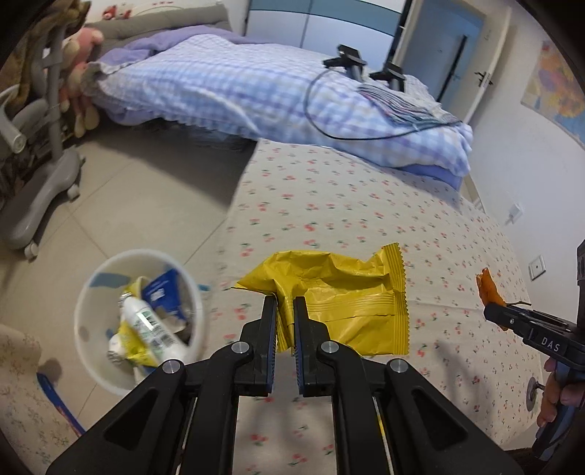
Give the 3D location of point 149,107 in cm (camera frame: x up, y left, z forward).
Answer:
(52.8, 51.9, 61.6)

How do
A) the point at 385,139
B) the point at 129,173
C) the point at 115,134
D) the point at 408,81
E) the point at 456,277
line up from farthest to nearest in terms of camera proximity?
1. the point at 408,81
2. the point at 115,134
3. the point at 129,173
4. the point at 385,139
5. the point at 456,277

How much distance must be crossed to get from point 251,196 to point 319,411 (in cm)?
29.1

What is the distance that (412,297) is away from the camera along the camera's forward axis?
260 millimetres

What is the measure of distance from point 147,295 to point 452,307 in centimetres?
42.9

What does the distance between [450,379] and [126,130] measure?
5.316 ft

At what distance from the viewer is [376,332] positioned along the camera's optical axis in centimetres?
12.0

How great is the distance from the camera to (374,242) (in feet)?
0.997

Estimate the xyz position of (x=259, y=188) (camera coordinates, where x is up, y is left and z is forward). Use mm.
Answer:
(90, 41, 338)

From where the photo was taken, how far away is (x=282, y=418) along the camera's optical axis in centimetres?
16.4

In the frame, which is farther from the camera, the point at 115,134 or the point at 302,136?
the point at 115,134

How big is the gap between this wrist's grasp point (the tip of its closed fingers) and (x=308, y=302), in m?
0.015

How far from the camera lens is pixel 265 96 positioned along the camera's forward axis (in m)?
0.467

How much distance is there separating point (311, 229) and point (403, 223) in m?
0.170

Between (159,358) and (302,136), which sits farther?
(302,136)

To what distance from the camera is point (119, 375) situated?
0.637 feet

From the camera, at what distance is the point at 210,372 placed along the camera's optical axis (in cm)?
6.2

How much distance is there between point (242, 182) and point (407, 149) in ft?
1.068

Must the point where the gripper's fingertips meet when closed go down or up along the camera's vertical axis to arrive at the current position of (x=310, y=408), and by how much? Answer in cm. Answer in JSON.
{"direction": "down", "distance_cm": 11.8}

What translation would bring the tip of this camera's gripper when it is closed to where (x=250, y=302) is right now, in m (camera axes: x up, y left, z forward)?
(-0.024, 0.038, 0.102)

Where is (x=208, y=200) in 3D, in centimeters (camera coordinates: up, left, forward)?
(15.7, 26.5, 72.3)

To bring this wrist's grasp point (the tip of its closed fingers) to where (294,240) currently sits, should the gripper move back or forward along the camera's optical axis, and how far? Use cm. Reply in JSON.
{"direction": "forward", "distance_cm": 15.4}

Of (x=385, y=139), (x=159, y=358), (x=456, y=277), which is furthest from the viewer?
(x=385, y=139)

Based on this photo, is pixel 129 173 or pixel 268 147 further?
pixel 129 173

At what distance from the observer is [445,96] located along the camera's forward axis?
7.190 ft

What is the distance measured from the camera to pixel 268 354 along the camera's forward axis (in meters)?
0.076

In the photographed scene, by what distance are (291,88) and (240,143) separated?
49.4cm
